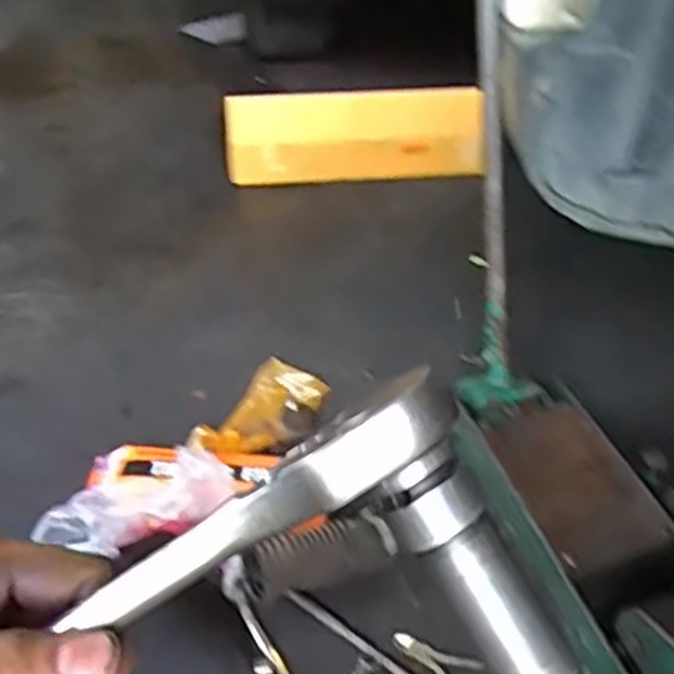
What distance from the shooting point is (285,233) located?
1847 mm

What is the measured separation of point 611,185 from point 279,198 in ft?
4.48

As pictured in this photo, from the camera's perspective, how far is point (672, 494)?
1026 mm

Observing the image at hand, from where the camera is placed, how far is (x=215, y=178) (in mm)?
1908

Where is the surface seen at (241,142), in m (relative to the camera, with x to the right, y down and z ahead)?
(-0.212, -0.435, 1.779)

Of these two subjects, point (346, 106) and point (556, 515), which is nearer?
point (556, 515)

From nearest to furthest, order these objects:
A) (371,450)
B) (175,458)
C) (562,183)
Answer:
(371,450)
(562,183)
(175,458)

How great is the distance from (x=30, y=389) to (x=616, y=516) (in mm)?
921

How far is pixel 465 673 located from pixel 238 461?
401 mm

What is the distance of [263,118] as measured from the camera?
1.76 metres

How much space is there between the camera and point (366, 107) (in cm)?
176.8

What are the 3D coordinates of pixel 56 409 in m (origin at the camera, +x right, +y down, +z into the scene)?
(-0.468, 0.121, 1.338)

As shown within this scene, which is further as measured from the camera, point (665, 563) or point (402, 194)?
point (402, 194)

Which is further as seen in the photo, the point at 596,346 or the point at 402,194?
the point at 402,194

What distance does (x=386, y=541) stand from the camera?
3.295ft

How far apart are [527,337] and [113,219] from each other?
92.6 centimetres

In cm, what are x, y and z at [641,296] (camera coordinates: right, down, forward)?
(51.4, -6.9, 133.6)

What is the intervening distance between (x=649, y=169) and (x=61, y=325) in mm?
1133

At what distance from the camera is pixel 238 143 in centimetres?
177.0

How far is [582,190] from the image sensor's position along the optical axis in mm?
591

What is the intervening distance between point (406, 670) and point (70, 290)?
35.81 inches

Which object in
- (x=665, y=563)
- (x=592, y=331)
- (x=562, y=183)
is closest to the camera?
(x=562, y=183)

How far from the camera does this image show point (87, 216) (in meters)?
1.66
